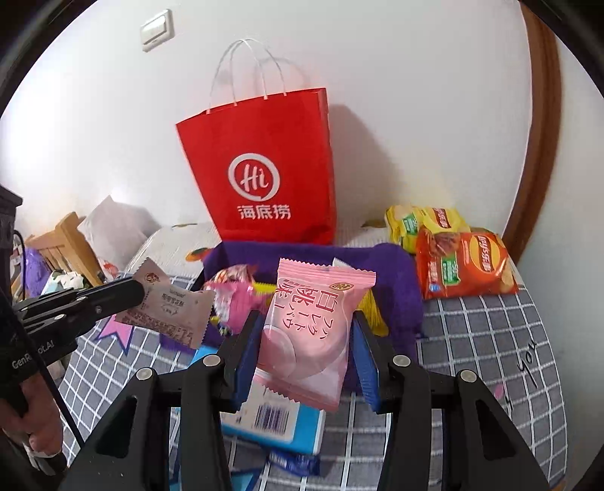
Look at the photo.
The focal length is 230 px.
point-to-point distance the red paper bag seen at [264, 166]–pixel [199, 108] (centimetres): 22.8
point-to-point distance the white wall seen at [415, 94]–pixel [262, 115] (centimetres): 27.1
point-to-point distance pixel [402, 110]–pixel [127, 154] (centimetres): 64.6
